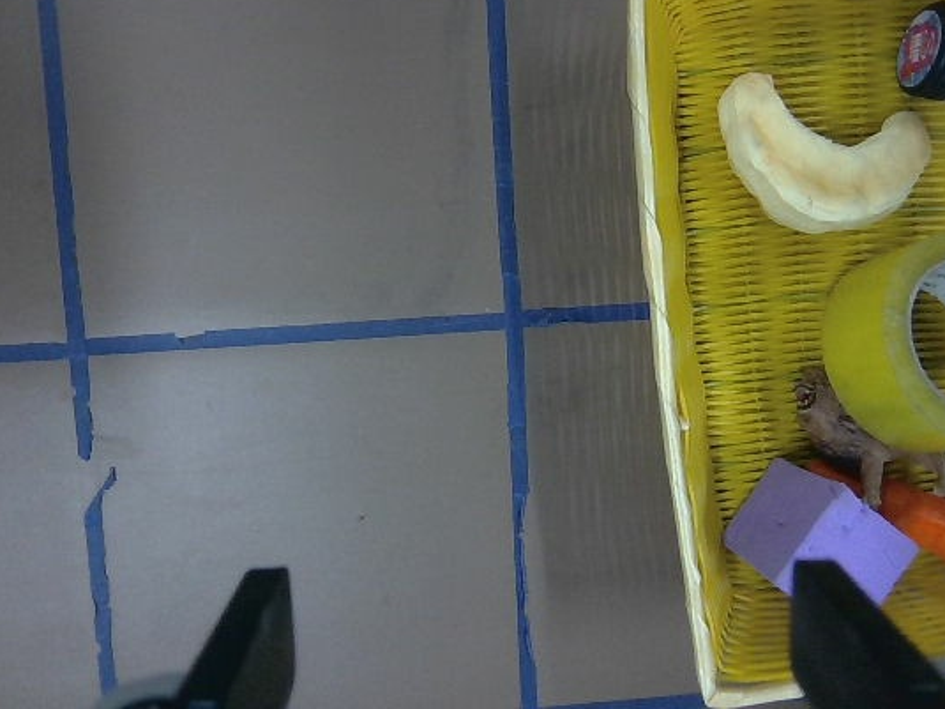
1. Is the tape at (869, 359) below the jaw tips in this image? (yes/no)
No.
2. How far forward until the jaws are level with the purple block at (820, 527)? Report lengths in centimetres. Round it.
About 24 centimetres along the axis.
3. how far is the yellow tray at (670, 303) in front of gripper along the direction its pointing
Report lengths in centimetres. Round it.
Around 25 centimetres to go.
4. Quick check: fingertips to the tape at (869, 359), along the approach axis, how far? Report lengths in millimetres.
Approximately 246 millimetres.
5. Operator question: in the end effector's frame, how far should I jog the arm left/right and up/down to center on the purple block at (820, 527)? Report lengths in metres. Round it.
The gripper should go 0.16 metres right and 0.09 metres down.
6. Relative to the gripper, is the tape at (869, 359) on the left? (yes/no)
no
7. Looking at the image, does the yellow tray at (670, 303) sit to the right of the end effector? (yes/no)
yes
